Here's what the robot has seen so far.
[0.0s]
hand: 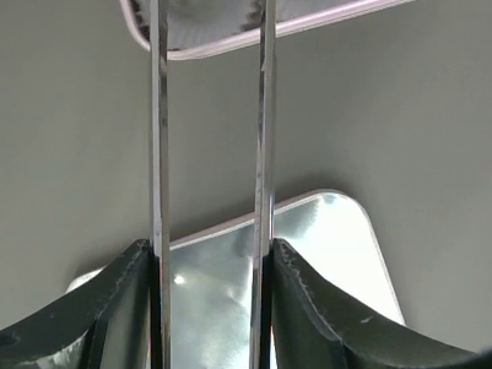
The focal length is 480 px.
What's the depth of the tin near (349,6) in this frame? Approximately 0.196 m.
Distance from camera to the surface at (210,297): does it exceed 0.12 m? Yes.
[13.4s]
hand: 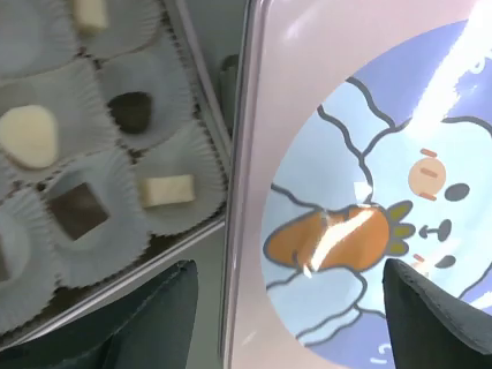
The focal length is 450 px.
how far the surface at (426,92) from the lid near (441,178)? Approximately 0.034 m.
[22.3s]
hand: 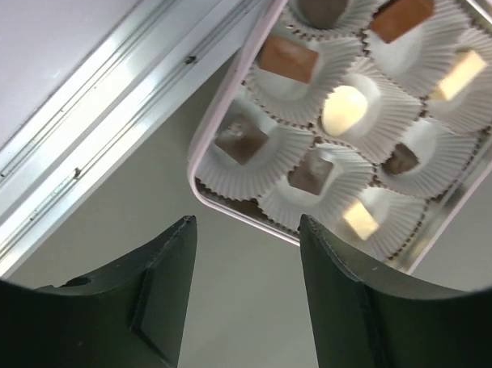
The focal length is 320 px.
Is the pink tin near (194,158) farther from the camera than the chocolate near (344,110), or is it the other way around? The chocolate.
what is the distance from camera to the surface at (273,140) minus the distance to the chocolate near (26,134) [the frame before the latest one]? Approximately -0.115 m.
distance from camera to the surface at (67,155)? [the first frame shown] Approximately 0.272 m.
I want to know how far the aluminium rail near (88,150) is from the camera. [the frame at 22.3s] Approximately 0.233 m.
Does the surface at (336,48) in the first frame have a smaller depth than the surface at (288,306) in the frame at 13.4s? No.
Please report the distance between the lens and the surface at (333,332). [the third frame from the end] Approximately 0.079 m.
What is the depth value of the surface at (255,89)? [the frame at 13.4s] Approximately 0.139 m.
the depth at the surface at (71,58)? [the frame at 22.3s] Approximately 0.208 m.
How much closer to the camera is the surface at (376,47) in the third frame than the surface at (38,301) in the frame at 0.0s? 0.080 m.
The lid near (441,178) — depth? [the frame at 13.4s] Approximately 0.159 m.
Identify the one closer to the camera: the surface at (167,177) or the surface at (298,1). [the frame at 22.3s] The surface at (298,1).
